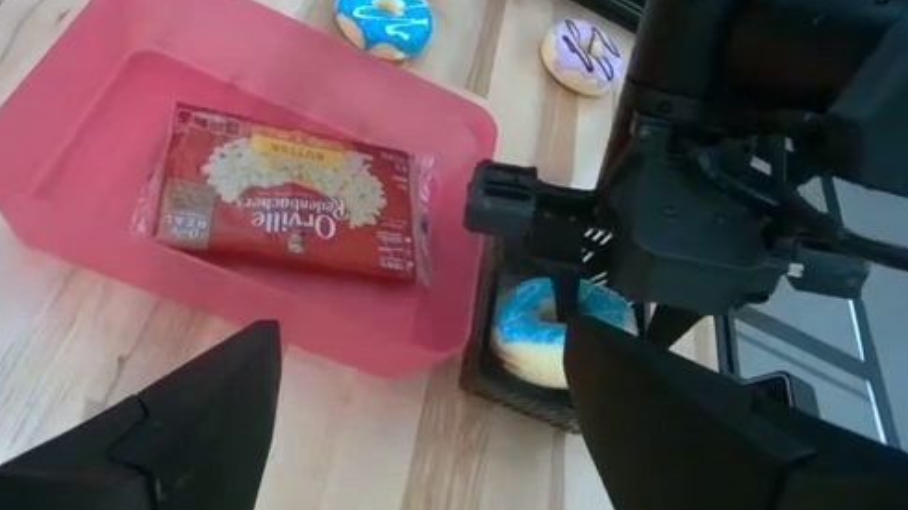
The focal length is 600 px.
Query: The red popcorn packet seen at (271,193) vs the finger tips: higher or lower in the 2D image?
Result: higher
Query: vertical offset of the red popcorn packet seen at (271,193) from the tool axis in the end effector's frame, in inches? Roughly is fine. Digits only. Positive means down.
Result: 2
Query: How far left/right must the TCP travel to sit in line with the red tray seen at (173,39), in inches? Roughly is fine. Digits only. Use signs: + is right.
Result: -6
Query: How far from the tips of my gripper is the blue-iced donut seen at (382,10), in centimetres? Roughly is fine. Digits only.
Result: 42
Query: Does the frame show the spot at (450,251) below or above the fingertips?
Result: above
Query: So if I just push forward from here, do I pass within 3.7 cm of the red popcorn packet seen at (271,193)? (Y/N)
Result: N
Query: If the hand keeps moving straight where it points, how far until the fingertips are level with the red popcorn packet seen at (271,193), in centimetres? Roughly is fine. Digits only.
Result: 26
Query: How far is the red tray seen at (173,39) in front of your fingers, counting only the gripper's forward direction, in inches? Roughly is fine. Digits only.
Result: 13
